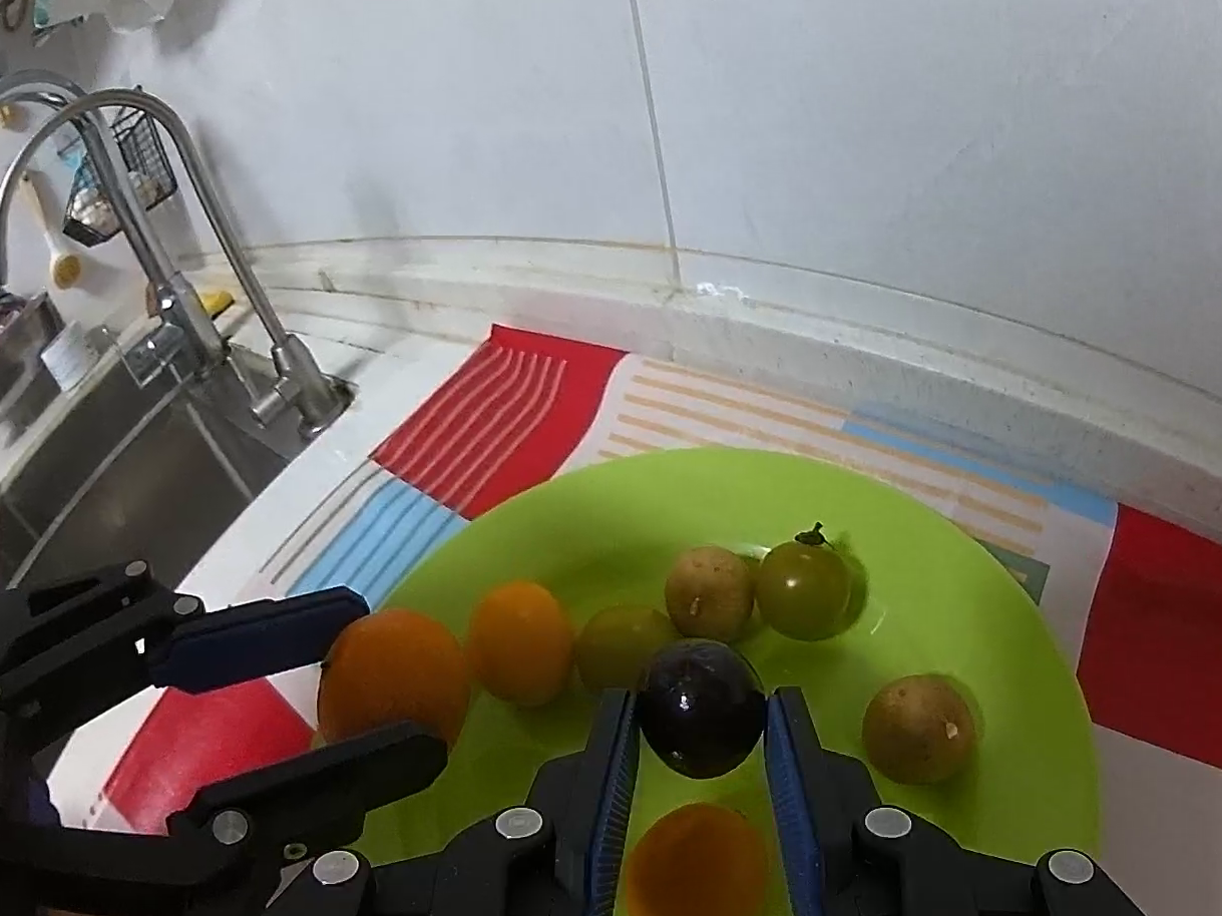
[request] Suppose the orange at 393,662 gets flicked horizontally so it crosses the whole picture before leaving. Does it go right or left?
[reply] Right.
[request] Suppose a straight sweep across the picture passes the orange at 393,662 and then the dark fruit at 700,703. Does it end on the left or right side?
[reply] Right.
